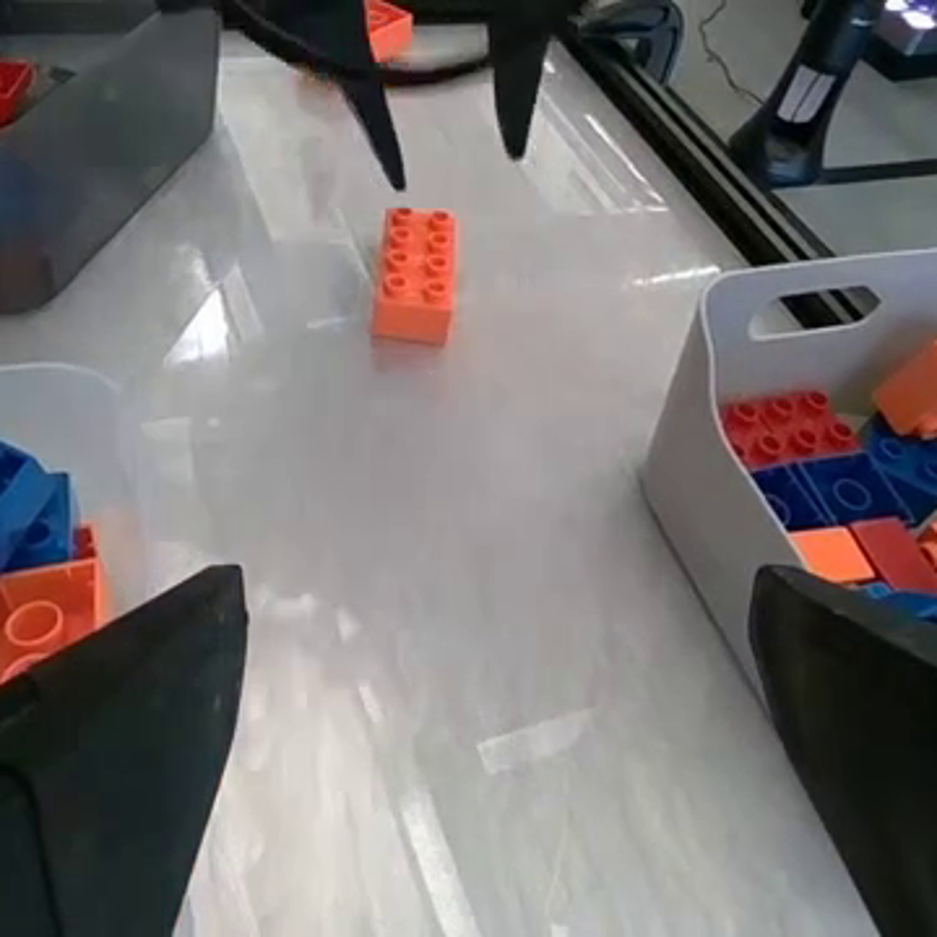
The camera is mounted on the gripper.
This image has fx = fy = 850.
Would the fingertips stop short of the red block near 888,545 with the gripper advancing 72 millimetres?
1) Yes
2) No
1) Yes
Should the robot move its gripper left or right to line up with the red block near 888,545?
1) right
2) left
1) right
